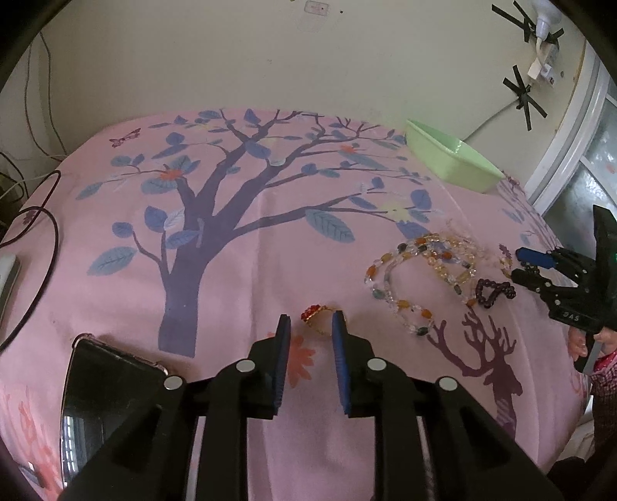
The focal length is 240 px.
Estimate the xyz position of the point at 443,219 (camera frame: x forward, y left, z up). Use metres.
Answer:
(0.239, -0.155, 0.049)

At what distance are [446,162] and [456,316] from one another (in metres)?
0.251

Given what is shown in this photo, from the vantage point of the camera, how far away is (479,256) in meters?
0.213

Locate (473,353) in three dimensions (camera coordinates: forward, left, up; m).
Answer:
(0.141, -0.128, -0.070)

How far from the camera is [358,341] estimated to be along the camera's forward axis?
0.092m

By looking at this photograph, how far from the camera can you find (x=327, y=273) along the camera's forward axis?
16.3cm

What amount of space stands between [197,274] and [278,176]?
0.134 metres

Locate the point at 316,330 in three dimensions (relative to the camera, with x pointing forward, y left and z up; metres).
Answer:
(0.136, -0.005, -0.040)

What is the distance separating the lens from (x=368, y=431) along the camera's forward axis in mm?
103

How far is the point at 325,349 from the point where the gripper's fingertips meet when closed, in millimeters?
18

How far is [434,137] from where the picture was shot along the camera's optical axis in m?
0.401

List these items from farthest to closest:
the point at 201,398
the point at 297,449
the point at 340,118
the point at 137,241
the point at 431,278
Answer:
the point at 340,118 → the point at 431,278 → the point at 137,241 → the point at 297,449 → the point at 201,398

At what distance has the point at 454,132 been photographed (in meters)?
0.394

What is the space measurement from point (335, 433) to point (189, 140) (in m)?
0.346

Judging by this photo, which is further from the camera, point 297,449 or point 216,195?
point 216,195

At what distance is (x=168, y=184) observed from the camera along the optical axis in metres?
0.193

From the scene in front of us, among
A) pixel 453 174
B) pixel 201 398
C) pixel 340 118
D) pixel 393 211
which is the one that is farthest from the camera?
pixel 340 118

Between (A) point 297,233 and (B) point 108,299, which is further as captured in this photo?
(A) point 297,233

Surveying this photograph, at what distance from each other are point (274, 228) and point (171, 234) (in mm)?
82

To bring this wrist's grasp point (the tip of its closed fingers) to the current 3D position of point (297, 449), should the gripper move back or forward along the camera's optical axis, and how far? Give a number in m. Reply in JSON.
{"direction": "back", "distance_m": 0.038}

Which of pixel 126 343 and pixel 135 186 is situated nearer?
pixel 126 343

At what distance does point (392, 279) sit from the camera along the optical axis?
17.0 cm

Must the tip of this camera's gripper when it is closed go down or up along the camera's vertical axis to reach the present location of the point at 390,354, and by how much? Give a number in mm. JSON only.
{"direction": "down", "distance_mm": 23}

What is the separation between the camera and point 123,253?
5.48 inches

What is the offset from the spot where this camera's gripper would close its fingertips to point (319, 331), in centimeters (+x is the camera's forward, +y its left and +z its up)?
(0.6, -0.6, -0.6)

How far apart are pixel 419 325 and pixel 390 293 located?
0.104 feet

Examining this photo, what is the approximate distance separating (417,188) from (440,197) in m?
0.038
